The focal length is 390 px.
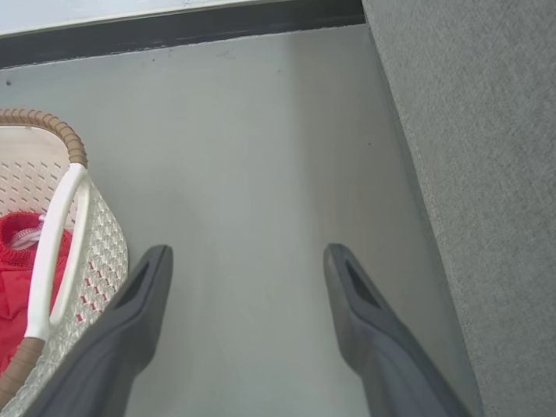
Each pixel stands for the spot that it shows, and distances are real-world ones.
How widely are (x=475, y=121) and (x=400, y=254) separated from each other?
0.193m

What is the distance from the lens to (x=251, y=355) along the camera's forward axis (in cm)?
32.6

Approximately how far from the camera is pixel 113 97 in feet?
1.661

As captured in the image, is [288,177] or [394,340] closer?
[394,340]

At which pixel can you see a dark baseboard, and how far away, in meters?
(114, 33), 0.528 meters

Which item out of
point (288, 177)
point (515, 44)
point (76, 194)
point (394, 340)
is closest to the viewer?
point (394, 340)

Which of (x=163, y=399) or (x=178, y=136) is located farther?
(x=178, y=136)

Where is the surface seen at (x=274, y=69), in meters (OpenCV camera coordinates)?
(-0.005, -0.173, 0.504)

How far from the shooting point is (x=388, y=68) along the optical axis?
1.059ft

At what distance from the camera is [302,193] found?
0.407 meters

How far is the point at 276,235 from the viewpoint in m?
0.385

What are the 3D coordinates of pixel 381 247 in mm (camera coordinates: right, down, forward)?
(98, 38, 368)

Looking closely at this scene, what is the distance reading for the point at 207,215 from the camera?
1.320ft

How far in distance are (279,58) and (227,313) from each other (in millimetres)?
336

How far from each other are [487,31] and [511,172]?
65 millimetres

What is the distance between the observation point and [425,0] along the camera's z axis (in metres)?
0.244

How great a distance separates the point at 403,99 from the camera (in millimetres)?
292

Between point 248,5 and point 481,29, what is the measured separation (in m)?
0.387
